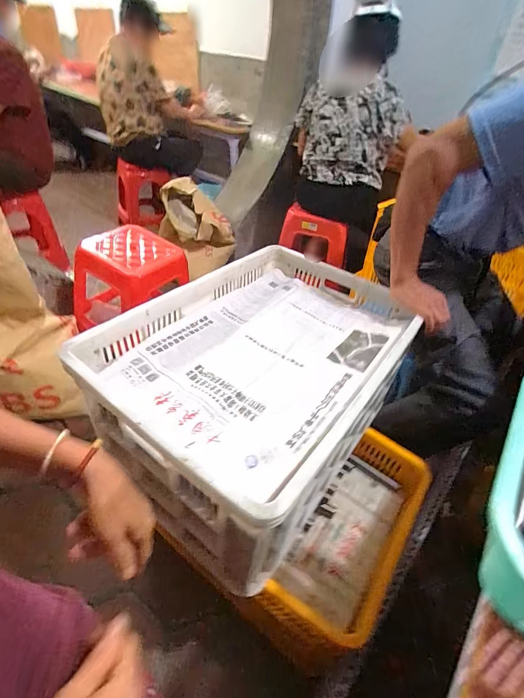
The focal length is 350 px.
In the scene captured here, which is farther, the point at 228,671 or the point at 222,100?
the point at 222,100

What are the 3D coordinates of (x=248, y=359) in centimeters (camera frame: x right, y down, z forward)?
(-2.7, 2.0, 67.0)

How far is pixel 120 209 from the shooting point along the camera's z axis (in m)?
2.270

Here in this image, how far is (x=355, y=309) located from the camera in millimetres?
821

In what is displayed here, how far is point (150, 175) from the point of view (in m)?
2.008

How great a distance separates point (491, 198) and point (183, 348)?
659mm

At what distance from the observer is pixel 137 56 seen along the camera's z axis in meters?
1.744

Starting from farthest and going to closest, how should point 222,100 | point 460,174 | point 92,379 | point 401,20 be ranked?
point 222,100 > point 401,20 > point 460,174 > point 92,379

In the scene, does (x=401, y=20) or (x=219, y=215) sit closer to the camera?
(x=401, y=20)

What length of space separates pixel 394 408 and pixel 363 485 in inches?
8.28

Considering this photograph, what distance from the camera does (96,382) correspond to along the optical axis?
19.50 inches

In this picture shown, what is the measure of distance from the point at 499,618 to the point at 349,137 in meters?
1.399

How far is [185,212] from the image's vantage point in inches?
67.80

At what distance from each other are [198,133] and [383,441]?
77.73 inches

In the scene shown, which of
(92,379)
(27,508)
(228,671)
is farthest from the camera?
(27,508)

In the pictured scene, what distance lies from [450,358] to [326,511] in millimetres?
437

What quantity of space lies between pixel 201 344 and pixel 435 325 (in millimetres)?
469

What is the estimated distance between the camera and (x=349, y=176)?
1.379 meters

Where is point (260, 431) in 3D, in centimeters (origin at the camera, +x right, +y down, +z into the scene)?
(-0.2, 12.7, 54.1)

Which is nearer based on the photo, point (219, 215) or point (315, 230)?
point (315, 230)

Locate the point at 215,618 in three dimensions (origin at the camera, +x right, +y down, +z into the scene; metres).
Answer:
(-0.104, 0.603, 0.784)

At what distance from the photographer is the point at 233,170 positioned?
1944 mm

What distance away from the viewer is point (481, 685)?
0.262 m
